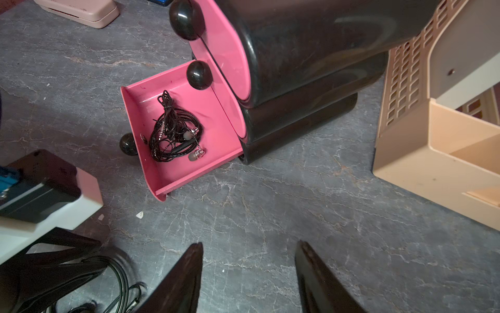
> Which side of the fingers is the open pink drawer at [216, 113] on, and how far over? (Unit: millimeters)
Left 52 millimeters.
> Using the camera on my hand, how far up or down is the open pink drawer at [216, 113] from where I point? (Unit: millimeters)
Up 13 millimeters.
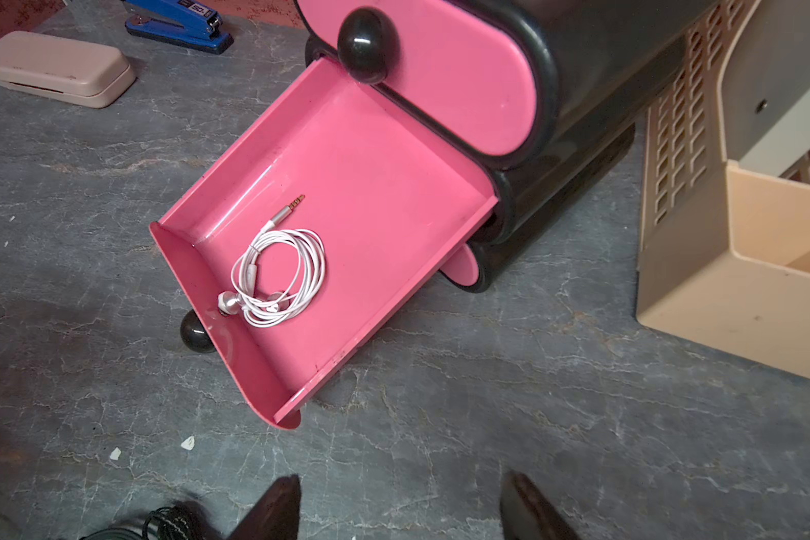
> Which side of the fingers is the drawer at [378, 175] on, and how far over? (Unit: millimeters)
Left 15 millimeters.
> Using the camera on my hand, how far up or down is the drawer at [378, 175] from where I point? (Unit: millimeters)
Up 52 millimeters.
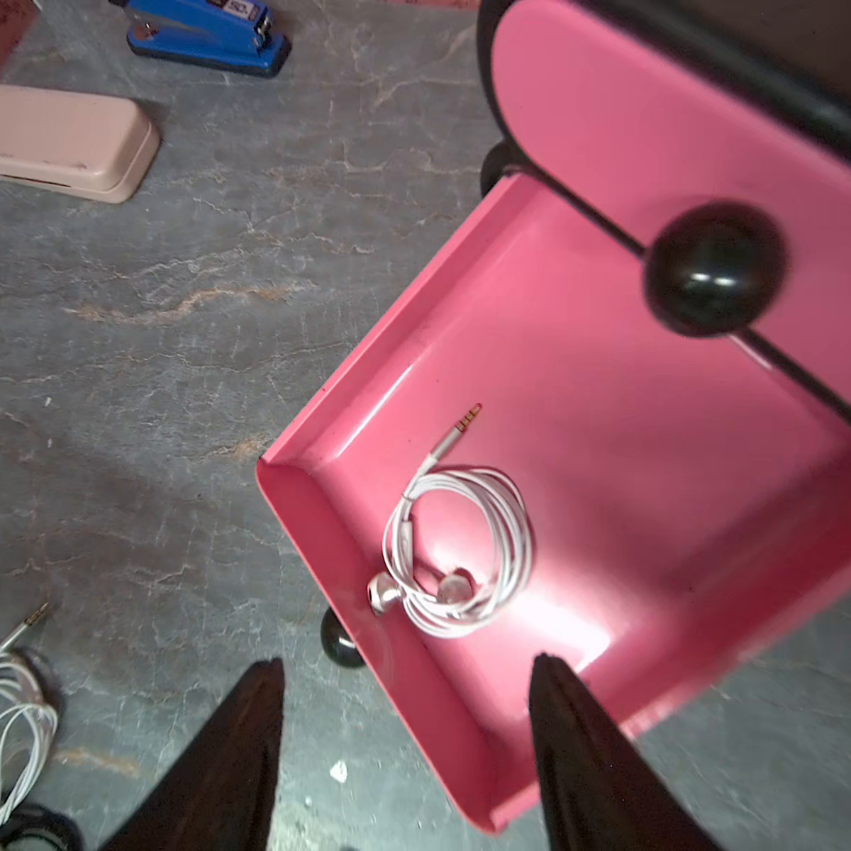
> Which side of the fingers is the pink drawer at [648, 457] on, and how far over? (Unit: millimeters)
Right 98 millimeters.
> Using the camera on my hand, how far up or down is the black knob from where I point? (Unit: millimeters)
Up 68 millimeters.
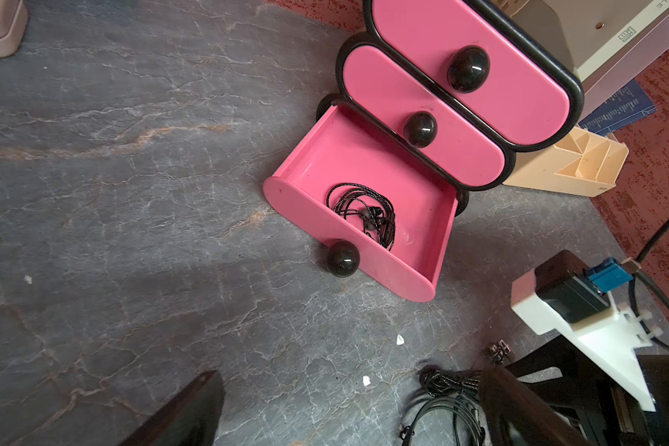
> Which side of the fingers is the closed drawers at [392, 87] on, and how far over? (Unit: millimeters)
Right 37 millimeters.
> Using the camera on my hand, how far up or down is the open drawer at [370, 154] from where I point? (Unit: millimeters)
Up 13 millimeters.
